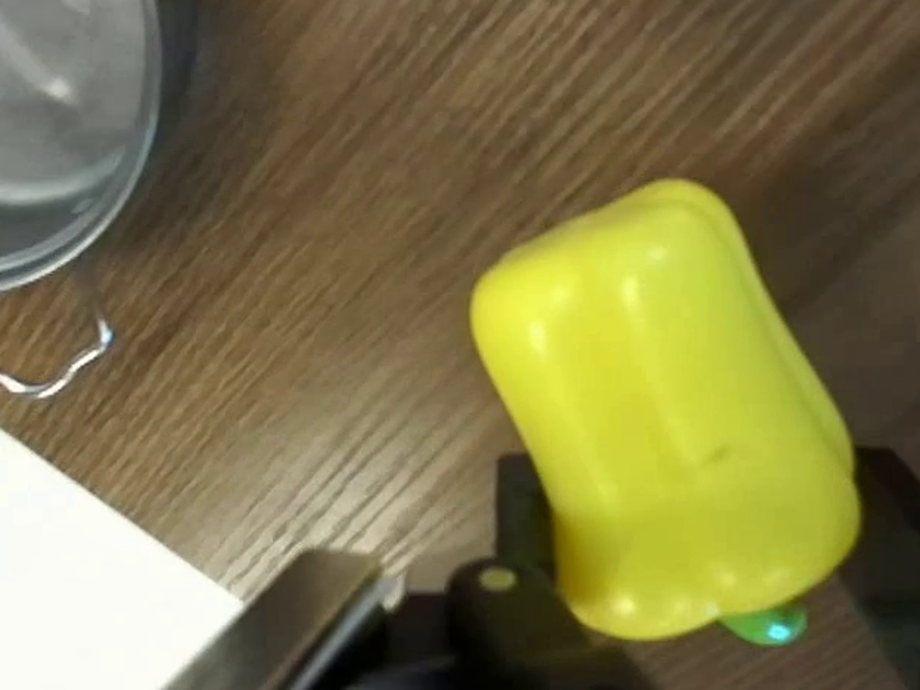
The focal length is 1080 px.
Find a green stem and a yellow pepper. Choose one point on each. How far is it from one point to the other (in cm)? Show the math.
Green stem: pixel (771, 627), depth ≈ 16.4 cm
Yellow pepper: pixel (674, 410), depth ≈ 15.5 cm
Offset in the image plane ≈ 3.7 cm
Depth offset = 16.4 − 15.5 = 0.9 cm
Distance = √(offset in the image plane² + depth offset²) = √(3.7² + 0.9²) = 3.8 cm
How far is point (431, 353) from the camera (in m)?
0.239
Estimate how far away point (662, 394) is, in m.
0.155
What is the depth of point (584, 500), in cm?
15.8
